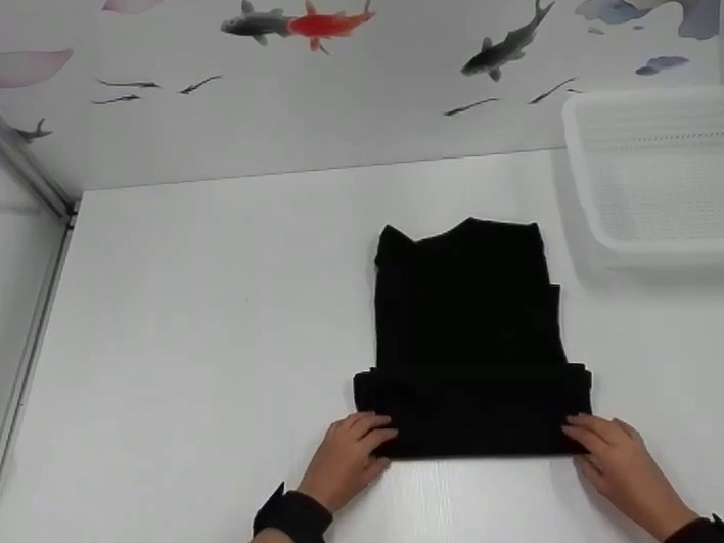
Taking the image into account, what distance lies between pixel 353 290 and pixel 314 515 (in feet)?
1.042

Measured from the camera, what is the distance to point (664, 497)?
0.539 meters

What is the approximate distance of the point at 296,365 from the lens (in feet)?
2.360

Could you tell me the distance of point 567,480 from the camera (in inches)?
25.01

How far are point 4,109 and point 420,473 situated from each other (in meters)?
0.754

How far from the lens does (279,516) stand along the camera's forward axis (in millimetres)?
529

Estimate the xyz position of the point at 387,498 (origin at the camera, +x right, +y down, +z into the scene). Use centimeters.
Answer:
(2.9, 26.1, 62.8)

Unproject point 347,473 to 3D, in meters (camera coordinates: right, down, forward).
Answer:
(-0.015, 0.214, 0.573)

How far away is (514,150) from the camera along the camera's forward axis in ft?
2.719

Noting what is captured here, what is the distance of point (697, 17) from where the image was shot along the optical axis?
2.294ft

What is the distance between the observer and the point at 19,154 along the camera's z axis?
2.673 ft

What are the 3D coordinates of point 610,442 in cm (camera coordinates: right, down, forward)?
(26.1, 17.9, 58.0)

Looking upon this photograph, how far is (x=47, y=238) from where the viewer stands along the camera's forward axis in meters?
0.905

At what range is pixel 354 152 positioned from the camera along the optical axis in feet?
2.791
